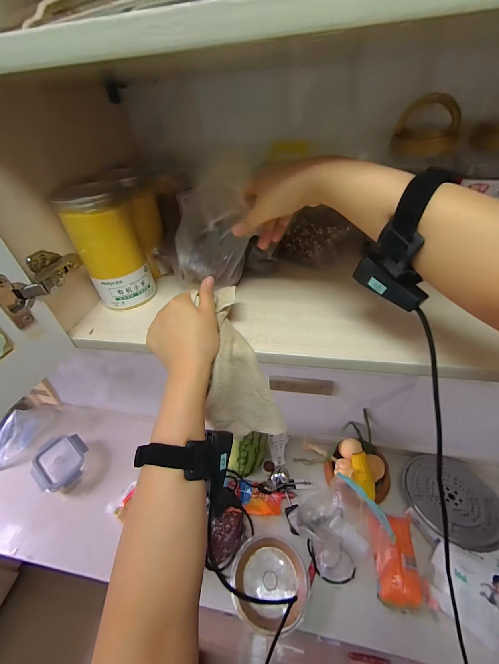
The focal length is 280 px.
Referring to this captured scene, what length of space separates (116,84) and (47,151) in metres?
0.191

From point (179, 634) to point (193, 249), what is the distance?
15.14 inches

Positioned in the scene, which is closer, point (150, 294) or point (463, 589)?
point (150, 294)

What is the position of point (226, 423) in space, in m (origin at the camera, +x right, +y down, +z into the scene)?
(-0.032, 0.124, 0.373)

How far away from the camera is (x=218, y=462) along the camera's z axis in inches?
12.07

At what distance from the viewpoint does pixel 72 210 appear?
32.4cm

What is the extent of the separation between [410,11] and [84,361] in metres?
1.311

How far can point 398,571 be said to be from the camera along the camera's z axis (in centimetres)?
68.5

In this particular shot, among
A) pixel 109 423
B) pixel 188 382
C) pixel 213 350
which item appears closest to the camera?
pixel 188 382

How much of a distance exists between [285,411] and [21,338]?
0.815m

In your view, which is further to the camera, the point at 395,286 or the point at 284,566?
the point at 284,566

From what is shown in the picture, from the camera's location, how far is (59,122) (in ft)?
1.136

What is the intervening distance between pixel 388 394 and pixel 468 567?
420 millimetres

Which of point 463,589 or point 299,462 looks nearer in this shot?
point 463,589

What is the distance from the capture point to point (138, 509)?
247 millimetres

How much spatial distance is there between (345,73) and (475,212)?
346mm

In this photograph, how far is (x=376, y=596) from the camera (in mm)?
677

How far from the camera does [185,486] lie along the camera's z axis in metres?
0.252

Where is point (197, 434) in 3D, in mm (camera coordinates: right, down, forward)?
(-53, 104, 281)

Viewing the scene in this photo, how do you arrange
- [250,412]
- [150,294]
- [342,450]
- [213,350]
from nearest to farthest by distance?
[213,350] → [250,412] → [150,294] → [342,450]

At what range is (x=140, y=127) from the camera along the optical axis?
46.9 cm

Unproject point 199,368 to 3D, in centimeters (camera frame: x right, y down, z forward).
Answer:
(-5.4, 3.9, 30.0)

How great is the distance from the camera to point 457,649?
0.582 metres
